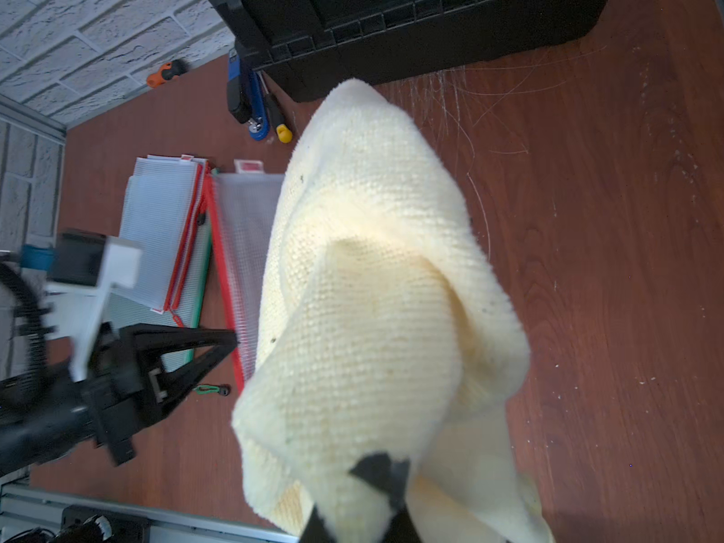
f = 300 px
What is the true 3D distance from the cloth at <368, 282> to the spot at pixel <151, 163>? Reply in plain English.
The distance from the cloth at <368, 282> to the spot at pixel <151, 163> is 643 mm.
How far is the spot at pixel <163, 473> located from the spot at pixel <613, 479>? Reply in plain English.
The spot at pixel <163, 473> and the spot at pixel <613, 479> are 574 mm apart.
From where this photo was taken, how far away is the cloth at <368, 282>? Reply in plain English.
Along the camera's viewing axis, the cloth at <368, 282> is 84 mm out.
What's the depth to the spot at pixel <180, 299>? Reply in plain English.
The distance between the lens and the spot at pixel <180, 299> is 491 mm.
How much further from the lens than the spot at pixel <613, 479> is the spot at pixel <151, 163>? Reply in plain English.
The extra depth of the spot at pixel <151, 163> over the spot at pixel <613, 479> is 278 mm.
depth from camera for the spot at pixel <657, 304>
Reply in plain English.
Seen from the camera, the spot at pixel <657, 304> lies at a depth of 287 mm.
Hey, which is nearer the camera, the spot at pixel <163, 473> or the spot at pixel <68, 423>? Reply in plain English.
In the comparison between the spot at pixel <163, 473> and the spot at pixel <68, 423>, the closer to the camera is the spot at pixel <68, 423>.
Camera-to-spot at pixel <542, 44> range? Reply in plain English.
From where the picture was taken, the spot at pixel <542, 44> is about 349 mm away.
